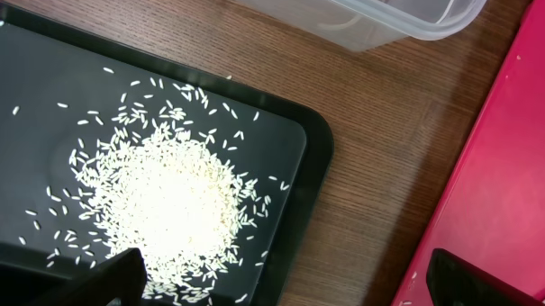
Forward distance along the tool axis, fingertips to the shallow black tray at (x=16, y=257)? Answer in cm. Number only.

9

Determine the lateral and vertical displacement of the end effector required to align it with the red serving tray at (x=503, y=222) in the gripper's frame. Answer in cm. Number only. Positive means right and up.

(18, -8)

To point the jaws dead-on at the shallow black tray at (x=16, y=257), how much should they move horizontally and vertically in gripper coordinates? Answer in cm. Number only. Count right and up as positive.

(-20, -8)

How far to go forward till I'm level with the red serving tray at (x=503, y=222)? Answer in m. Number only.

0.12

